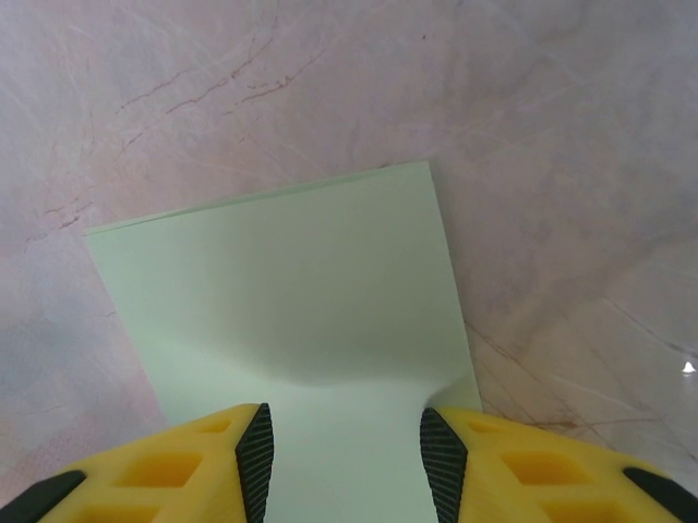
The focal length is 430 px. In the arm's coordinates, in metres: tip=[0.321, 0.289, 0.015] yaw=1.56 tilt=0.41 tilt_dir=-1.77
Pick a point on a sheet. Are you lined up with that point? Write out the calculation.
Sheet: pixel (295, 294)
Spot straight below the gripper: (360, 407)
Offset right in the picture ≈ -0.014 m
Offset up in the picture ≈ 0.026 m
Picture right, in the arm's axes = (cos(yaw), sin(yaw)) = (cos(1.56), sin(1.56)) = (0.011, 1.000)
Picture up, in the arm's axes = (-sin(yaw), cos(yaw)) = (-1.000, 0.011)
Move = offset right · picture right + offset up · picture up = -0.014 · (0.011, 1.000) + 0.026 · (-1.000, 0.011) = (-0.026, -0.014) m
New position = tip + move = (0.321, 0.289) + (-0.026, -0.014) = (0.295, 0.275) m
Length of the move = √((-0.026)² + (-0.014)²) = 0.030 m
Lined up (within 0.02 m)? 0.030 ≥ 0.02, so no
